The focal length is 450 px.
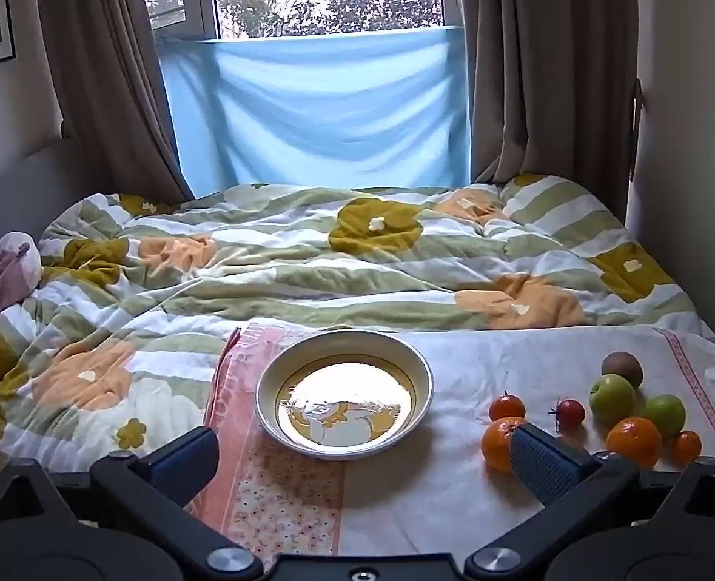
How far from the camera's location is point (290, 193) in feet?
4.669

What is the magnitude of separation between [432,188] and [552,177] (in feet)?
1.389

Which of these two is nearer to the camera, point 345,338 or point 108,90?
point 345,338

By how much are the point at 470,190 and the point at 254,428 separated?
1.198 meters

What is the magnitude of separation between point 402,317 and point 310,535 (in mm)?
602

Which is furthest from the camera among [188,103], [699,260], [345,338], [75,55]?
[188,103]

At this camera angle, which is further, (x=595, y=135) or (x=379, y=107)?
(x=379, y=107)

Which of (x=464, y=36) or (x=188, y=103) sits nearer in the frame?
(x=464, y=36)

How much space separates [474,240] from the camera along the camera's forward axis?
3.609ft

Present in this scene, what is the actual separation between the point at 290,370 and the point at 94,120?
1499 millimetres

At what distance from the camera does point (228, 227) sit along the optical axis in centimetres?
135.3

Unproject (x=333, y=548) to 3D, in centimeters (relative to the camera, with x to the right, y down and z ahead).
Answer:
(-2.2, 22.9, 35.6)

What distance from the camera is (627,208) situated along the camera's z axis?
58.59 inches

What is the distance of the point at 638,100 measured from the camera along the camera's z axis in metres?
1.272

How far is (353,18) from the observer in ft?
4.785

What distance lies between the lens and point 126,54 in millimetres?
1312

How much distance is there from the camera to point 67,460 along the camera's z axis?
2.269ft

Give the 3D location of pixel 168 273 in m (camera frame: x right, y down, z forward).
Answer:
(-0.511, -0.051, 1.150)

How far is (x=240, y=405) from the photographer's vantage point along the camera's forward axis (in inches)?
20.47

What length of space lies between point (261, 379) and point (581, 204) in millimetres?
1106

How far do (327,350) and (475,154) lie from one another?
3.890 ft

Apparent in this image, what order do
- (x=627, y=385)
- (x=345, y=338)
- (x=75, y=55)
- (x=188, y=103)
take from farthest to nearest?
1. (x=188, y=103)
2. (x=75, y=55)
3. (x=345, y=338)
4. (x=627, y=385)

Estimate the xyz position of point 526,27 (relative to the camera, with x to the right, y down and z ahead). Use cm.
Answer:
(50.7, -81.7, 114.8)
